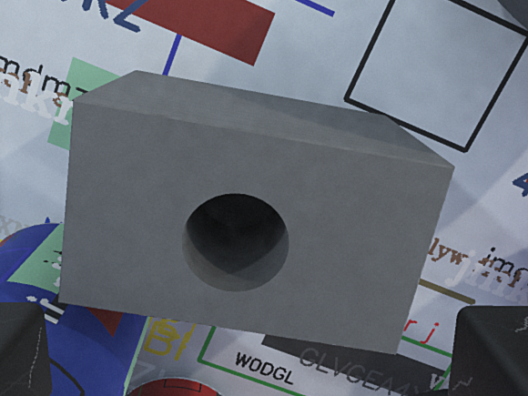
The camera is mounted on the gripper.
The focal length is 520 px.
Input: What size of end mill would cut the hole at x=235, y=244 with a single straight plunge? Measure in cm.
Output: 2.6 centimetres
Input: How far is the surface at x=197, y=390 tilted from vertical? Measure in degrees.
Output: 0 degrees
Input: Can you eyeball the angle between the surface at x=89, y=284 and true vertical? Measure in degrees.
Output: 90 degrees
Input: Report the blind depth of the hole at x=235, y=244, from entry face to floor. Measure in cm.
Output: 4.1 centimetres
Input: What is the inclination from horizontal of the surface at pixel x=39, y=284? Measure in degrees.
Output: 90 degrees
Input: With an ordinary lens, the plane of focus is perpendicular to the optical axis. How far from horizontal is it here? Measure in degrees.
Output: 19 degrees
